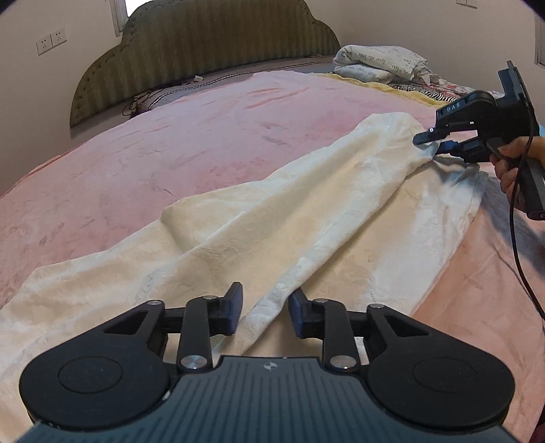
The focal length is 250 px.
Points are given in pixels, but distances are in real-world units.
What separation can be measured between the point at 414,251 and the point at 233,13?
5.375ft

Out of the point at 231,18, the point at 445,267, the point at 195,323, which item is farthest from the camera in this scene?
the point at 231,18

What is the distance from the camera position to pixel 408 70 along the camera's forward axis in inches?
28.32

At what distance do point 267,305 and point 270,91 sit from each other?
0.588 meters

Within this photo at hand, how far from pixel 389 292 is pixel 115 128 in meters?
0.708

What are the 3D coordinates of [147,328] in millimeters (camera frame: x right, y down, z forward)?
(-41, 33, 73)

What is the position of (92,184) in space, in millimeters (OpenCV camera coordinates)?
(-287, -69, 335)

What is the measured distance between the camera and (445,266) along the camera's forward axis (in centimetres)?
16.3

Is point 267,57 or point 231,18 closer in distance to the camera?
point 231,18

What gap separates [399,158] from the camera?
0.837ft

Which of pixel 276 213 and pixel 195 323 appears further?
pixel 276 213

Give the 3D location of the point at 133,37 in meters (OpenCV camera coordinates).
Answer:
(-0.701, -0.979, 0.895)

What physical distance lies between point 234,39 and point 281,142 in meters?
1.371

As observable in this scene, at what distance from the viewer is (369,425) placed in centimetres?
3.9

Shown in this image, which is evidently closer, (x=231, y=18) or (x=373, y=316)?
(x=373, y=316)

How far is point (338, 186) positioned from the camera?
0.231 m

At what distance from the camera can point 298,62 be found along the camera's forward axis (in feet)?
4.669

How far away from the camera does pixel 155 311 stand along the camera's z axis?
0.282 feet

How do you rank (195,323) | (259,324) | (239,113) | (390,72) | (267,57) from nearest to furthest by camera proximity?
(195,323), (259,324), (239,113), (390,72), (267,57)

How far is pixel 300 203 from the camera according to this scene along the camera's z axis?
0.701ft

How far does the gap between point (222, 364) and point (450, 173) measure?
0.321 meters

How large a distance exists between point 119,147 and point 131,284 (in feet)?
1.296

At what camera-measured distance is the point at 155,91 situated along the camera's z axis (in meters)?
1.045
